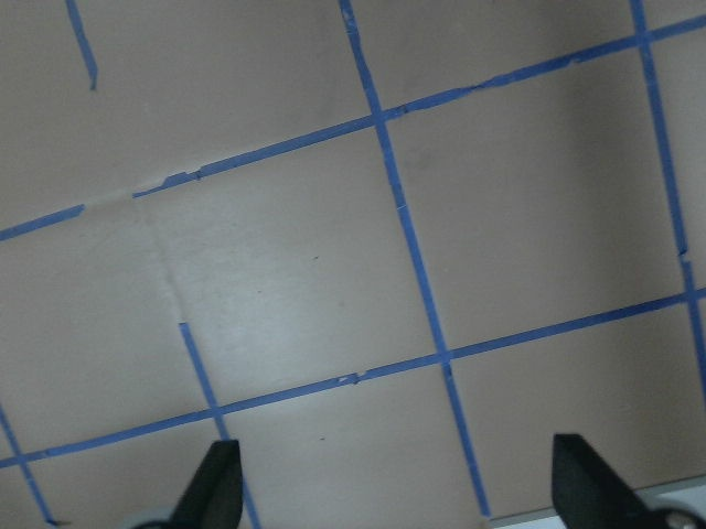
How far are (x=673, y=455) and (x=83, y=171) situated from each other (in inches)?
25.83

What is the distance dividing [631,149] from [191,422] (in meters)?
0.513

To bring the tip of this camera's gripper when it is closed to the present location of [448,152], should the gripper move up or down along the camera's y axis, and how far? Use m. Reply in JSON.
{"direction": "up", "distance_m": 0.161}

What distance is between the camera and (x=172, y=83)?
479mm

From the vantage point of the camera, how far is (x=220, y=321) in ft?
1.720

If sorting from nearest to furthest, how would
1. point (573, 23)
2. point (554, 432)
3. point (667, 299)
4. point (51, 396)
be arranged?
1. point (573, 23)
2. point (667, 299)
3. point (554, 432)
4. point (51, 396)

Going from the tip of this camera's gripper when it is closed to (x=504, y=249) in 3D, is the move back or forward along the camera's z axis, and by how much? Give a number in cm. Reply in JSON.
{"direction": "forward", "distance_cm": 32.9}

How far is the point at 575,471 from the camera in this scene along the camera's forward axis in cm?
12.9

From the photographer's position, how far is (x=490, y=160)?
0.473 metres

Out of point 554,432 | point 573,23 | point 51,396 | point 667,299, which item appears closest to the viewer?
point 573,23

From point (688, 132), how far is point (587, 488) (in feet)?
1.460

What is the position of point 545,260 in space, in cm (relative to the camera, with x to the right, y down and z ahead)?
(18.1, -0.4, 48.8)

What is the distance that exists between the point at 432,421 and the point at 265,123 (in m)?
0.341

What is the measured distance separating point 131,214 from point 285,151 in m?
0.167

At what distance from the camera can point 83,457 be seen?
570 millimetres

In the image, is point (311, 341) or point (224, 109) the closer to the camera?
point (224, 109)

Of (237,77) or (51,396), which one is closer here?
(237,77)

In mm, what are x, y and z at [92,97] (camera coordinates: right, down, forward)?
(-250, -159, 487)

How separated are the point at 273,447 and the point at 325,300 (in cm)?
17.6

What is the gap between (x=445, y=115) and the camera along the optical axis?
46.7 cm

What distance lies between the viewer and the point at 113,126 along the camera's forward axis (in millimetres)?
491

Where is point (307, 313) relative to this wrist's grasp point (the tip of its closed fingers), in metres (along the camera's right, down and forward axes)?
(-0.060, -0.008, 0.356)

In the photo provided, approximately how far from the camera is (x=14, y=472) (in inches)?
22.88

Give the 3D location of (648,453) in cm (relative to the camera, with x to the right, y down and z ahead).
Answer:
(29.8, 19.3, 52.0)

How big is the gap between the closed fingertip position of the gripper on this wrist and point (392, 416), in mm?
386

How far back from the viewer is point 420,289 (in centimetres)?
50.2

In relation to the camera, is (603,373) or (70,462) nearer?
(603,373)
